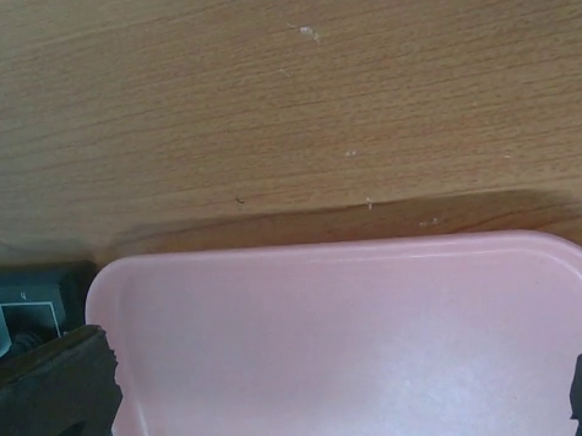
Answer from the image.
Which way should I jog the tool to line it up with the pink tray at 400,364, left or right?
Right for the pink tray at 400,364.
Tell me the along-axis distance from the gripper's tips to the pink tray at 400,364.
6.9 cm forward.
